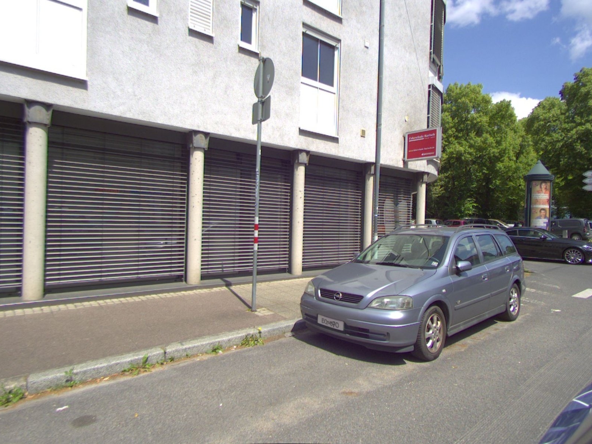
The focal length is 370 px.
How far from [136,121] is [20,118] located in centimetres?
159

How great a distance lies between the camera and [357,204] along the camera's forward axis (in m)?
9.92

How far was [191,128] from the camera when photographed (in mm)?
6605

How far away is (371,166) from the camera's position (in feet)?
31.7

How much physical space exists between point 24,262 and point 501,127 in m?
45.2

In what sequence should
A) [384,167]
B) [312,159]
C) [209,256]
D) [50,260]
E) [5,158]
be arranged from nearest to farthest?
1. [5,158]
2. [50,260]
3. [209,256]
4. [312,159]
5. [384,167]

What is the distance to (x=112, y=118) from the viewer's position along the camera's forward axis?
595 centimetres

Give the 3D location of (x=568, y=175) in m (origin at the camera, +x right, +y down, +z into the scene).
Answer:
(24.94, -4.11, 34.16)

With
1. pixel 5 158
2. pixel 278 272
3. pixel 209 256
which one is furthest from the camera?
pixel 278 272

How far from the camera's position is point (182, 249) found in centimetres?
687

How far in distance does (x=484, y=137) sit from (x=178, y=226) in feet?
126

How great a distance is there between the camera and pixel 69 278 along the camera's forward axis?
5.70m

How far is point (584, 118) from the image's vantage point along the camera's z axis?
29.2 meters

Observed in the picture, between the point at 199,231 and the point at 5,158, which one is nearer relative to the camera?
the point at 5,158

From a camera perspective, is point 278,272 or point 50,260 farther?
point 278,272

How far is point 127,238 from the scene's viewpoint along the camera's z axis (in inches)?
250

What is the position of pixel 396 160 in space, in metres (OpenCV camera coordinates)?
(2.79, -1.66, 10.25)

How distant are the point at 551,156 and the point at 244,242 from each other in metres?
33.3

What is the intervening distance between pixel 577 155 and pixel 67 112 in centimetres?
3462

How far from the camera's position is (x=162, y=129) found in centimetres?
644

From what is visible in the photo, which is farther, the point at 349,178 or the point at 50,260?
the point at 349,178

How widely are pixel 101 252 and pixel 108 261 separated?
0.72 ft

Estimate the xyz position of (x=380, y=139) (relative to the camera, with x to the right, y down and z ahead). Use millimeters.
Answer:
(2201, -2066, 9585)
